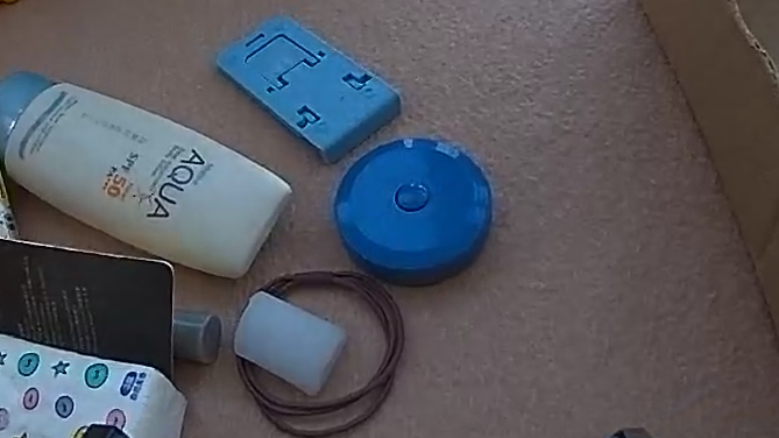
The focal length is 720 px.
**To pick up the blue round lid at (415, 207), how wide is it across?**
4.9 centimetres

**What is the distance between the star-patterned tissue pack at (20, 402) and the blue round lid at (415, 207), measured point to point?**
13.4 centimetres

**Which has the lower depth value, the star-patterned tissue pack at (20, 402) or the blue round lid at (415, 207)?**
the star-patterned tissue pack

